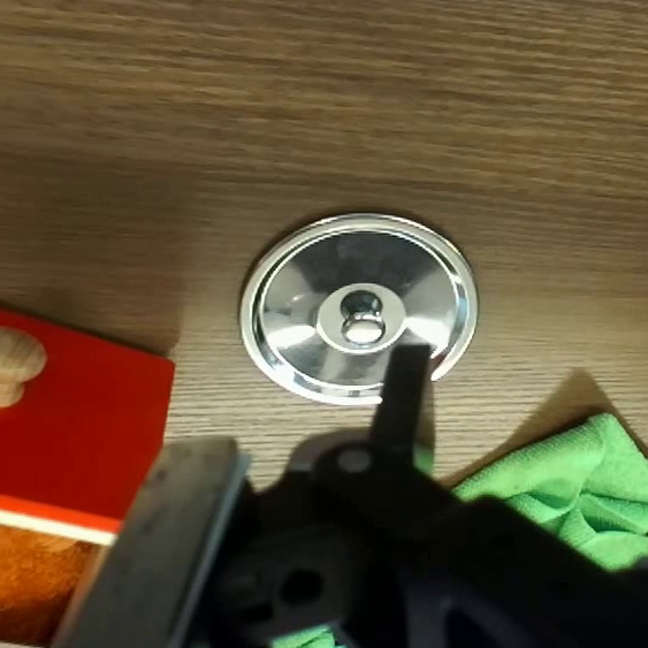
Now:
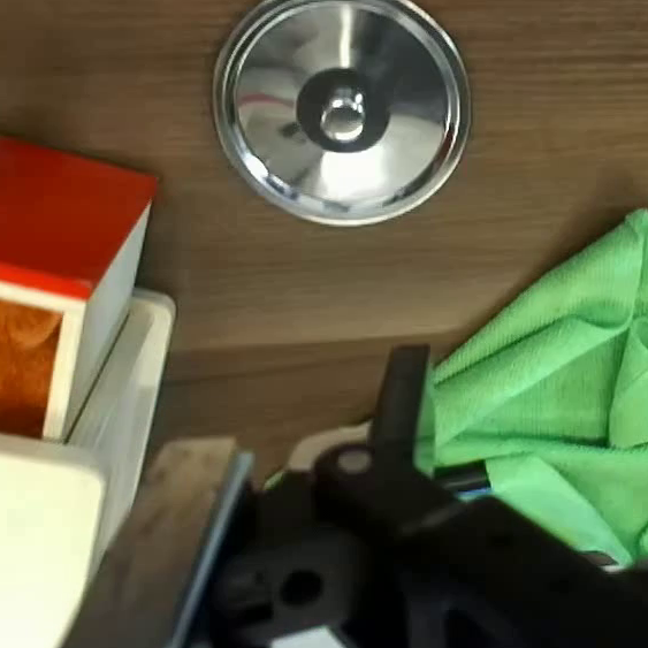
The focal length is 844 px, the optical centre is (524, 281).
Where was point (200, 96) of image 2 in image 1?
[231, 293]
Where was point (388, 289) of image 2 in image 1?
hidden
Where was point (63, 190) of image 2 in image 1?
[96, 387]
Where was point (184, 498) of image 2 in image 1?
on the gripper
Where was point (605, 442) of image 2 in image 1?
hidden
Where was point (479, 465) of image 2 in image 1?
hidden
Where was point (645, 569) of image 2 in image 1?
on the gripper
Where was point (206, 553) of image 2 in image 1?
on the gripper
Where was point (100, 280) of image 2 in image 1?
hidden
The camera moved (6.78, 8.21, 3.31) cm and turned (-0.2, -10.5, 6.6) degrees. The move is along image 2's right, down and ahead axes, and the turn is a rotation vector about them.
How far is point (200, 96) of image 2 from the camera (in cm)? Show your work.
Same point in image 1: (231, 293)
Lens distortion: small
With the camera's turn undone = (231, 293) rotated by (0.2, 10.5, -6.6) degrees = (398, 313)
Parallax in y = 313 - 96 = 217 px
Pixels from centre = 313 - 281 = 32 px
Depth = (focal length * move down - pixels from centre * move ahead) / parallax = (844 * 8.21 - 32 * 3.31) / 217 = (6929.24 - 105.92) / 217 = 6823.32 / 217 = 31.4 cm
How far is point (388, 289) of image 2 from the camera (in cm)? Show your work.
Same point in image 1: hidden, so can't triangulate
Depth ~ 37.1 cm
